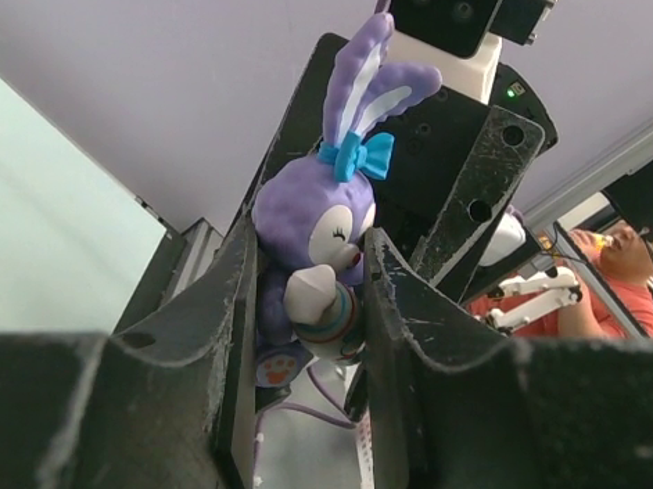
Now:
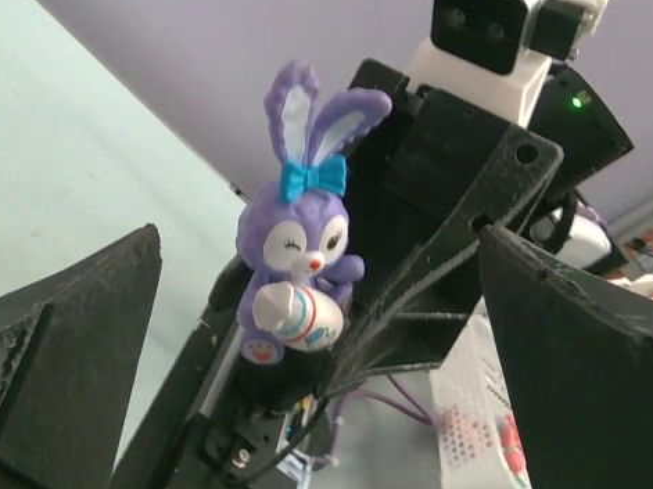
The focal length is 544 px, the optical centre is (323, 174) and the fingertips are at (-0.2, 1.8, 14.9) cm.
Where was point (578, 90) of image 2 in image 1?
[512, 82]
